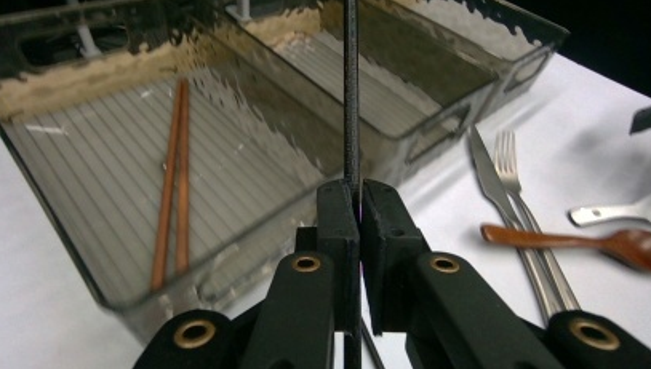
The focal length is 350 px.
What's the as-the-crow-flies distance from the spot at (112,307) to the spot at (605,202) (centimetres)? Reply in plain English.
Straight-line distance, the spot at (112,307) to the spot at (605,202): 40.7 cm.
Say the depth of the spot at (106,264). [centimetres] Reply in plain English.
In this image, the depth of the spot at (106,264) is roughly 22.2 cm.
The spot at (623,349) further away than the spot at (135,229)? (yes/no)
No
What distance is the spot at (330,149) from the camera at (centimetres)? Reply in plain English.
From the lens, the spot at (330,149) is about 23.7 cm away.
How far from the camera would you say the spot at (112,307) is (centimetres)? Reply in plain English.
From the lens, the spot at (112,307) is about 13.5 cm away.
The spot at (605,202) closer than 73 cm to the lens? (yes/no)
Yes
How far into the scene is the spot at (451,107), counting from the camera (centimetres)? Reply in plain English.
In camera coordinates, the spot at (451,107) has a depth of 26.6 cm.
